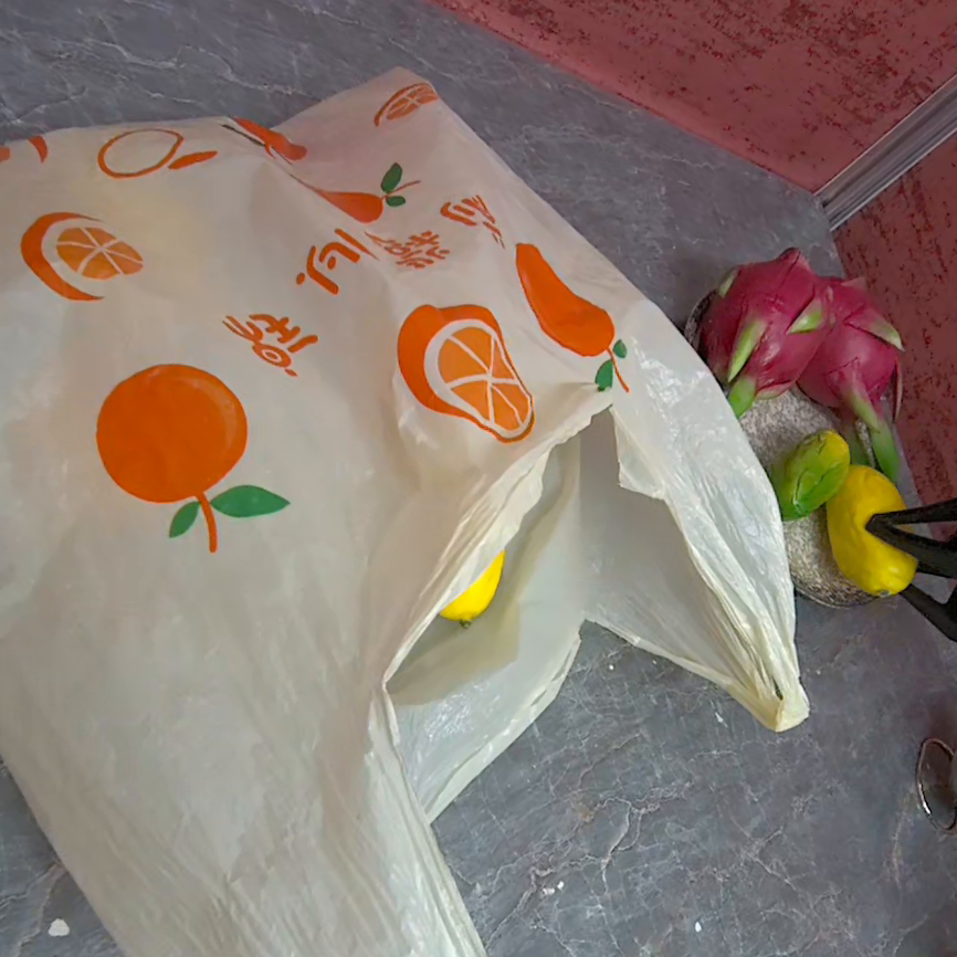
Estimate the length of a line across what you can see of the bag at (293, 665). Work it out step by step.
True size ≈ 31.9 cm
Edges: (36, 815), (729, 412)
Size in pixels = sqrt((729 - 36)^2 + (815 - 412)^2) = 802 px
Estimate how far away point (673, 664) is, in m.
0.486
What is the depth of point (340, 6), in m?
0.505
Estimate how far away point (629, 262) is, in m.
0.600
